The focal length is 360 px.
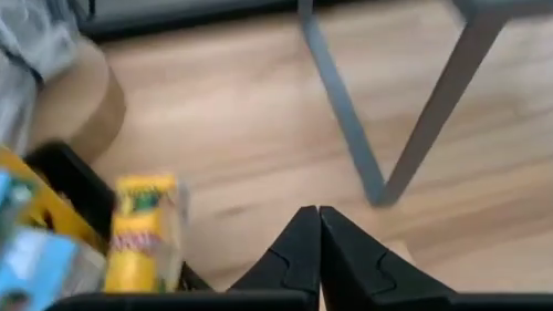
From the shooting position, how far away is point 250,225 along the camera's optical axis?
0.237 m

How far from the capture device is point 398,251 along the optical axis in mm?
224

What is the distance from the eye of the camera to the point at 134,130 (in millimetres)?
286

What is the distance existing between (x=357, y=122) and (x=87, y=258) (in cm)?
21.4

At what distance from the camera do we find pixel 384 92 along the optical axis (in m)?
0.307

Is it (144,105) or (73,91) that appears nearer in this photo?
(73,91)

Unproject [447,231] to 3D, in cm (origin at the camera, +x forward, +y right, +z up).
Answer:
(23.1, 11.3, -5.0)

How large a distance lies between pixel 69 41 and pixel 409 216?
0.277m

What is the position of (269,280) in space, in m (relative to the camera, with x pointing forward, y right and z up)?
(0.063, -0.001, -0.022)

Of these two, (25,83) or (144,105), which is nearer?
(25,83)

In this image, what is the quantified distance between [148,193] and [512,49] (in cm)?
35.7

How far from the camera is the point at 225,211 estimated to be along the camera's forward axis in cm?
24.3

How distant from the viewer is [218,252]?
8.91 inches

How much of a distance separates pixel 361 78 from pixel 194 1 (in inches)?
7.21

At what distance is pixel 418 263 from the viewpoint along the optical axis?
0.219m

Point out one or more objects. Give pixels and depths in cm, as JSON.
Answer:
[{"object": "yellow crayon box", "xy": [139, 236], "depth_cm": 14.4}, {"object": "black box", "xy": [73, 182], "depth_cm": 20.8}]

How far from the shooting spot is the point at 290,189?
25.2 centimetres

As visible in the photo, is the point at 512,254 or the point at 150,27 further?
the point at 150,27
